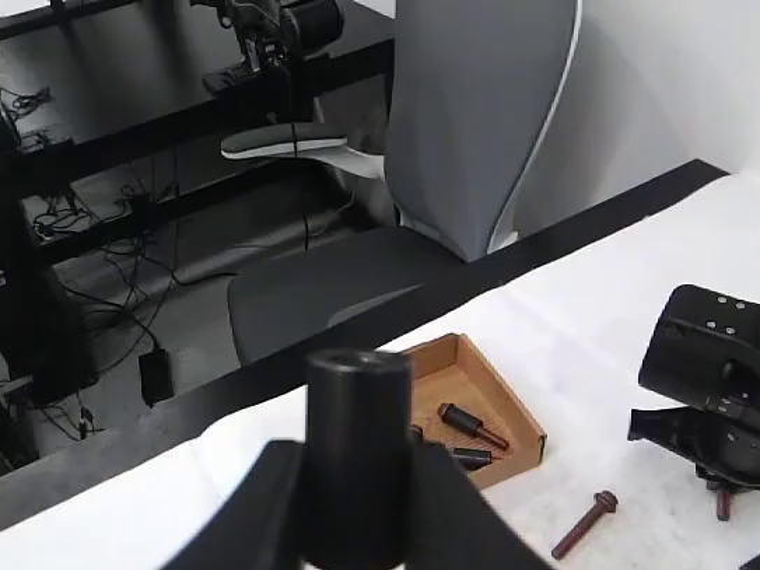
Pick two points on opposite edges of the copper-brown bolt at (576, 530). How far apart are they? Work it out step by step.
True span ~ 7.3 cm
Endpoints: (552, 555), (612, 494)
Span in pixels = sqrt((612 - 552)**2 + (555 - 494)**2) = 86 px
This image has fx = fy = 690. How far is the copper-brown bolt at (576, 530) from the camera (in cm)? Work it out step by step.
Distance from the camera = focal length * true span / span in pixels = 690 * 7.3 / 86 = 58.6 cm
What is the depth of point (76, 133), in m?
1.306
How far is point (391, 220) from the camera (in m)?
1.942
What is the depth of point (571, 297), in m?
0.785
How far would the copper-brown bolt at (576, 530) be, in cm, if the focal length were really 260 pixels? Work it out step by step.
Distance from the camera = focal length * true span / span in pixels = 260 * 7.3 / 86 = 22.1 cm
